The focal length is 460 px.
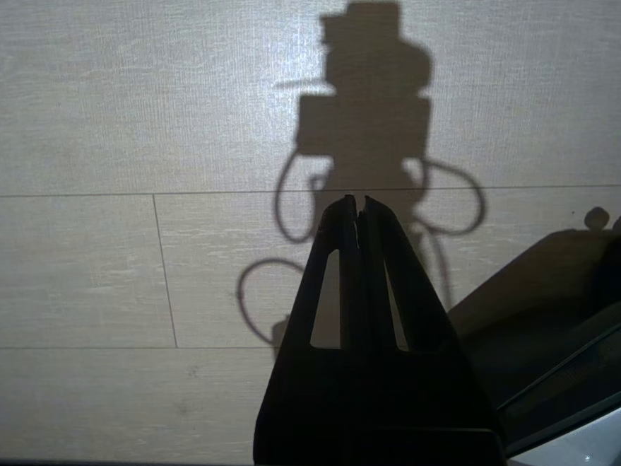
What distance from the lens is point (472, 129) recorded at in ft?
1.510

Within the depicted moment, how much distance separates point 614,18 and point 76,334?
669mm

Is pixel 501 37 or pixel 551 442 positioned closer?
pixel 551 442

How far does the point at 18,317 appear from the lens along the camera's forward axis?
0.552m

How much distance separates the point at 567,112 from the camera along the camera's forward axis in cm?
45.2

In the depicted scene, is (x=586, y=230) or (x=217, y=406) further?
(x=217, y=406)

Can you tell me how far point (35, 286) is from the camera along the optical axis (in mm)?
536

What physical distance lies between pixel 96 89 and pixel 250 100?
154 millimetres

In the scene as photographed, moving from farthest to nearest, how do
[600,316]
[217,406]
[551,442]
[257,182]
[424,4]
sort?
[217,406] → [257,182] → [424,4] → [600,316] → [551,442]

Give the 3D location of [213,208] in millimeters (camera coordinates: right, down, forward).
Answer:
(-103, -27, 495)

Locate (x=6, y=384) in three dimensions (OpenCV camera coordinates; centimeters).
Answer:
(-38.9, 19.4, 58.8)

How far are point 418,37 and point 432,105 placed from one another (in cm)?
6.5

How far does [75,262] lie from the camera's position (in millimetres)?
522

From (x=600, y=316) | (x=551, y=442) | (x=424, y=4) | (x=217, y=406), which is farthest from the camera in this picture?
(x=217, y=406)

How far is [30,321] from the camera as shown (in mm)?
553

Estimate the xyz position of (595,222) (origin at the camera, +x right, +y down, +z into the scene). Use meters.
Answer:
(0.310, -0.012, 0.490)

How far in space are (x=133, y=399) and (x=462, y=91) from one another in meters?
0.534

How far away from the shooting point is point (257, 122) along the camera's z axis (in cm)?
46.4

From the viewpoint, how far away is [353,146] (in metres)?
0.470

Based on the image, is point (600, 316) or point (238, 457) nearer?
point (600, 316)

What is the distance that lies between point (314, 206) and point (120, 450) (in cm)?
43.4

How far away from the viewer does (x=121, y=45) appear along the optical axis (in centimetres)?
44.3

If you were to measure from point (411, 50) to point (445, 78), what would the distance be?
43 millimetres
